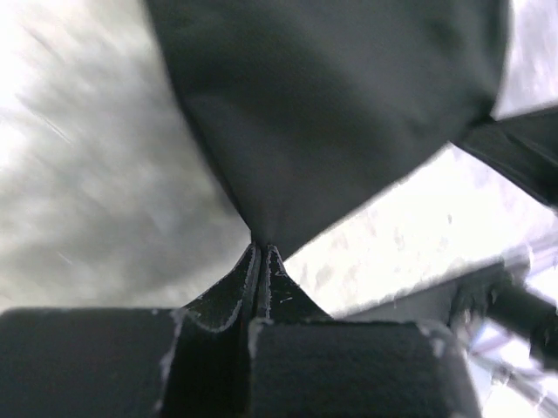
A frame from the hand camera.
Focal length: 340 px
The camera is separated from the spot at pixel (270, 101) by 15.1 cm.
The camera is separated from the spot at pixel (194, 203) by 15.6 cm.
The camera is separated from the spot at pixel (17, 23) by 10.0 cm.
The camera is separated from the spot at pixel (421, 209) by 27.3 cm.
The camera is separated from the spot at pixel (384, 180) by 21.3 cm.
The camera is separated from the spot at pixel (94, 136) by 12.2 cm.
